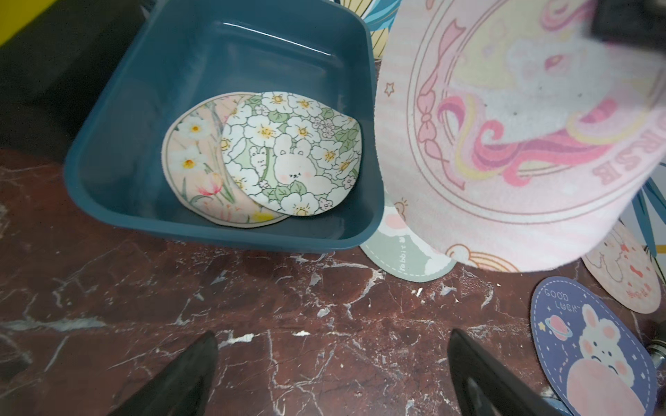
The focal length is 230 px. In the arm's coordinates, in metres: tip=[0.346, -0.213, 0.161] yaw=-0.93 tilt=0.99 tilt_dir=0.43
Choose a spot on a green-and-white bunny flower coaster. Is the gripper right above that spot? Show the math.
Green-and-white bunny flower coaster: at (292, 139)
Spot straight below the gripper: (284, 339)
Error right in the picture ≈ -0.013 m (measured in the arm's xy plane; from this camera angle, the point appears right of the landing spot)
Error up in the picture ≈ 0.209 m
Picture right, in the arm's axes = (cos(yaw), sin(yaw)) = (cos(-0.93), sin(-0.93)) = (0.598, -0.802)
Picture up, in the arm's axes = (-sin(yaw), cos(yaw)) = (0.802, 0.598)
Move = error right · picture right + error up · picture up = -0.013 · (0.598, -0.802) + 0.209 · (0.802, 0.598) = (0.160, 0.135) m
New position = tip + move = (0.346, -0.213) + (0.160, 0.135) = (0.506, -0.078) m
Distance to move = √(0.160² + 0.135²) = 0.209 m
Lined up (within 0.02 m)? 0.209 ≥ 0.02, so no
